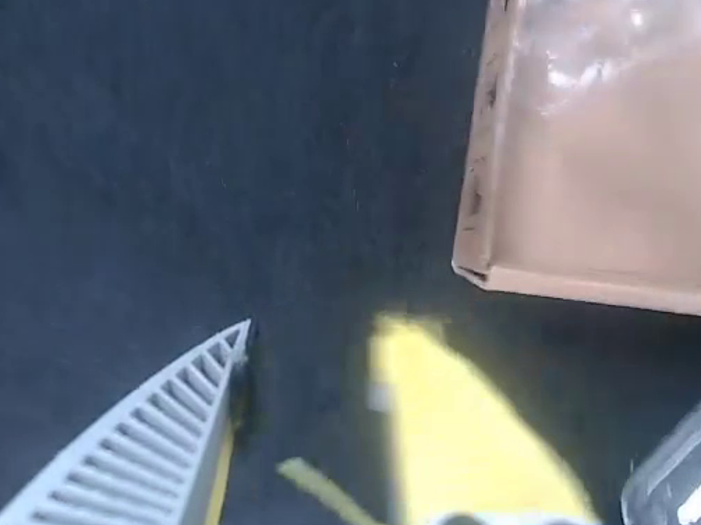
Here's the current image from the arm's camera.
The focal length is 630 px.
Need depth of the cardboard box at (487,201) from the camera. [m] That's 0.199 metres.
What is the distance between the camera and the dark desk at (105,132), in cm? I'd estimate 23.2 centimetres.
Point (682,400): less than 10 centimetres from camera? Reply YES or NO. NO
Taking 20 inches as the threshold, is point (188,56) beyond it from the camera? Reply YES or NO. NO
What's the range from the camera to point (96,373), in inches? It's about 9.5 inches away.
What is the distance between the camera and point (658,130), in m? It's roughly 0.242 metres from the lens.
